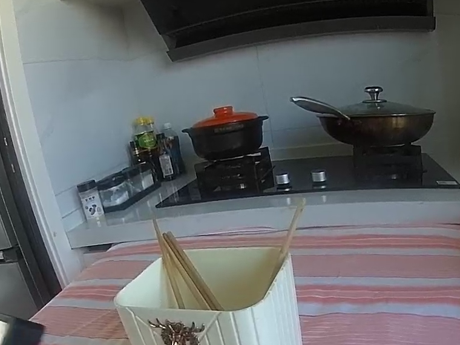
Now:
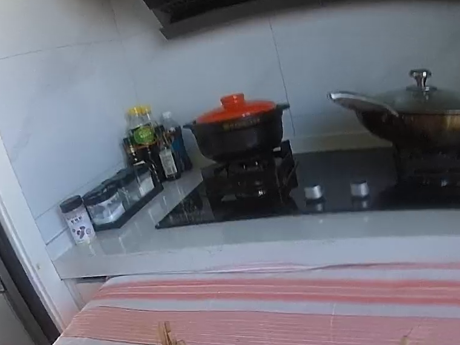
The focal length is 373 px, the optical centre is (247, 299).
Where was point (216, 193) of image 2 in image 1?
[204, 184]
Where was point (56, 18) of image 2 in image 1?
[81, 34]
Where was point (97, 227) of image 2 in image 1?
[105, 208]
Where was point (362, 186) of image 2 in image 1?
[321, 174]
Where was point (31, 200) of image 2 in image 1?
[53, 180]
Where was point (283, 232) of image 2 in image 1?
[256, 204]
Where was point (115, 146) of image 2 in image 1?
[122, 148]
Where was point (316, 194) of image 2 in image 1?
[285, 181]
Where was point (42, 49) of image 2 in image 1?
[69, 59]
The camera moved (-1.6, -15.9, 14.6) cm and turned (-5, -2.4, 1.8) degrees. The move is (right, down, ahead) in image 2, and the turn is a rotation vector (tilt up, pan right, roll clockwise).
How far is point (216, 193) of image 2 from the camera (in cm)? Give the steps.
Same point in image 1: (204, 184)
Lens distortion: too large to triangulate
Depth by eye ≈ 80.7 cm
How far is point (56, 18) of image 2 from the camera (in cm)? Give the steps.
Same point in image 1: (81, 34)
Lens distortion: too large to triangulate
Depth by eye ≈ 66.3 cm
